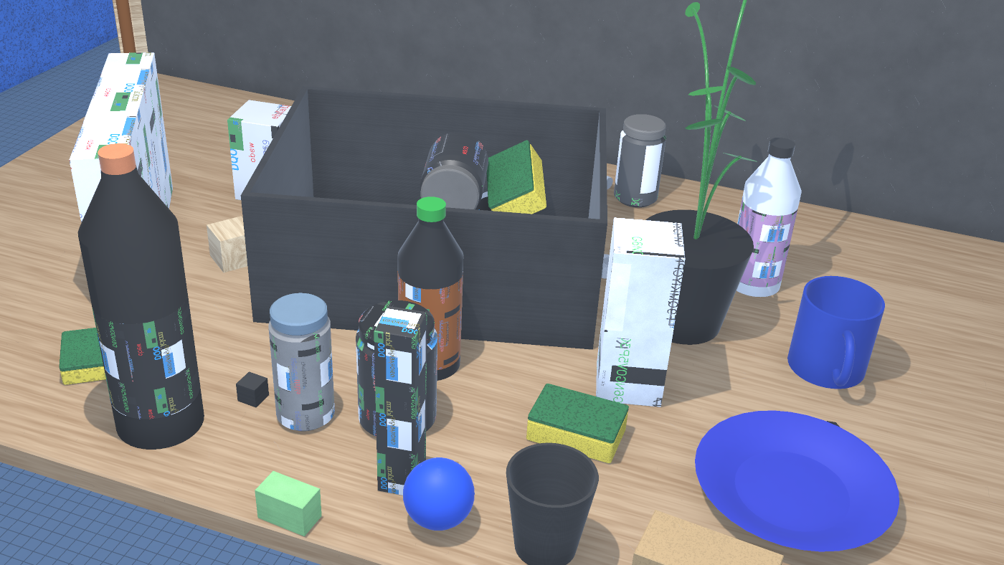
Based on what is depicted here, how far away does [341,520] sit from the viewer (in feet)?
3.363

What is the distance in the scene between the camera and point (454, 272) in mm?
1138

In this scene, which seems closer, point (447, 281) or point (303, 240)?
point (447, 281)

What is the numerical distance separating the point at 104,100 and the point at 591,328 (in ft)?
2.089

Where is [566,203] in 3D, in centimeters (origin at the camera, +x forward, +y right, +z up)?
(149.6, 8.9, 10.8)

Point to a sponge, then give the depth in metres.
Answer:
(516, 181), 1.360 metres

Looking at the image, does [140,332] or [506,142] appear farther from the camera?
[506,142]

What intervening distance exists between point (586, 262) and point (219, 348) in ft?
1.397

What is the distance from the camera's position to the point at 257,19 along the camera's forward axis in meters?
1.746

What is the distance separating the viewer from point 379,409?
1.001m

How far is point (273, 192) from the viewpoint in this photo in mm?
1296

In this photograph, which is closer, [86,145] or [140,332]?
[140,332]

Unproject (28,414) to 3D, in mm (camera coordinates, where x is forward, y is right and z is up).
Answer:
(1128, -490, -137)

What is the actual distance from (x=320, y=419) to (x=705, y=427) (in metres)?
0.406

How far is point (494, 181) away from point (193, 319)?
40.5 centimetres

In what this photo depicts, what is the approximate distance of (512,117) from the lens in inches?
56.34

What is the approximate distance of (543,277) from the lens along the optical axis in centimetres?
121.7

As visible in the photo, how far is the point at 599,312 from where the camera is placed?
1331mm
